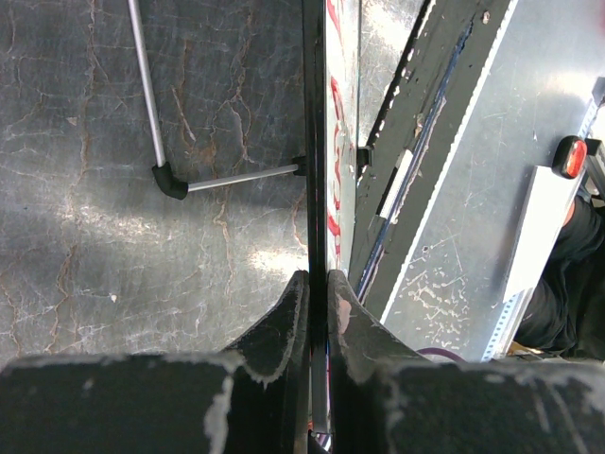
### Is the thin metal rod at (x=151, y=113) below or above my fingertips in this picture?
above

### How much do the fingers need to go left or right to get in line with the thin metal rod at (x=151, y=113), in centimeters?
left by 9.5

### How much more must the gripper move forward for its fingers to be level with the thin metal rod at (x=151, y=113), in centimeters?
11.7

